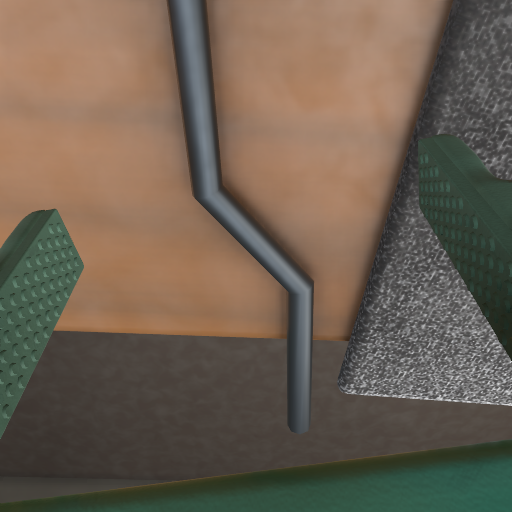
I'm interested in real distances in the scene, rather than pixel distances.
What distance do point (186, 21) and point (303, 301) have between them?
148 millimetres

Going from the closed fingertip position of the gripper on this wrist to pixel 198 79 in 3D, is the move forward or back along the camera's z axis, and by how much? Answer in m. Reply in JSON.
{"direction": "forward", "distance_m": 0.055}

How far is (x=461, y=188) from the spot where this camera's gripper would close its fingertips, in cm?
6.3

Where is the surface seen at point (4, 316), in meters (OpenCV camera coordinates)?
(-0.058, 0.014, 0.112)

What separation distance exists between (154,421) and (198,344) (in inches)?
14.07

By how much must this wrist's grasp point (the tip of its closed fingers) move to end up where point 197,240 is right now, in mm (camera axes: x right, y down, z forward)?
(-26, 6, 116)

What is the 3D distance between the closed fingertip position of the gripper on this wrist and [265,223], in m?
0.111

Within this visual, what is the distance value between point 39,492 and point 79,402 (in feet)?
1.411

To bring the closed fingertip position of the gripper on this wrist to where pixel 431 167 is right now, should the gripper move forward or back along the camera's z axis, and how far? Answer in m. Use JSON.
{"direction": "back", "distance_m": 0.020}

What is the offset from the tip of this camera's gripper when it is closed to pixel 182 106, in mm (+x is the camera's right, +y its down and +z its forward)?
(-26, -50, 64)

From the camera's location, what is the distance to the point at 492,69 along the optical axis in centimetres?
20.0

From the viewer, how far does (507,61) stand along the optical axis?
199 millimetres

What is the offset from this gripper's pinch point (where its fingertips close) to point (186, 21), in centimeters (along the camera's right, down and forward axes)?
(-2.1, -7.5, 4.2)

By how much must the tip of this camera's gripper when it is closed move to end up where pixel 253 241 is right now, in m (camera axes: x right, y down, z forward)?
(0.004, 0.007, 0.098)

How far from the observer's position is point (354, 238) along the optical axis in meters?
0.262

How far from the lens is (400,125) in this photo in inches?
8.95

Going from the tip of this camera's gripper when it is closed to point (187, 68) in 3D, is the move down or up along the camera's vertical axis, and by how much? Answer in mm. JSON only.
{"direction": "up", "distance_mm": 61}

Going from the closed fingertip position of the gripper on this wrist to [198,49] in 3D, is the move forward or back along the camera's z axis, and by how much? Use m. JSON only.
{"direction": "forward", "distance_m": 0.049}

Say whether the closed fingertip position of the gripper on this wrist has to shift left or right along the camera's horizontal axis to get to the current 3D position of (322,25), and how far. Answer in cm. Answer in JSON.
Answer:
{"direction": "right", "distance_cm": 3.3}

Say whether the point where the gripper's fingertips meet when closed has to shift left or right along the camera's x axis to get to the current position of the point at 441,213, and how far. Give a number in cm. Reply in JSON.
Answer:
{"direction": "right", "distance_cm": 5.2}
